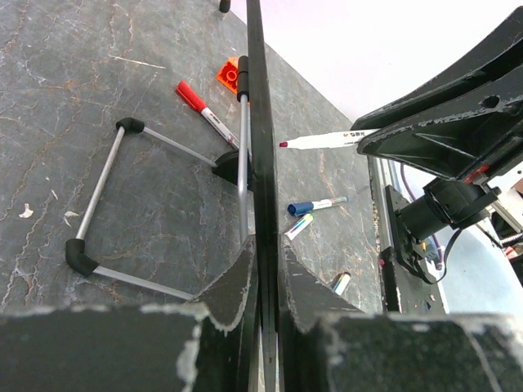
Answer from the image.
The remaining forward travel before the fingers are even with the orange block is 35.7 cm.
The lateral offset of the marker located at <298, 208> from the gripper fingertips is 3.0 cm to the right.
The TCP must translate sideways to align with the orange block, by 6.2 cm to the left.
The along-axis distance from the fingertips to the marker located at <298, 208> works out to 17.2 cm.
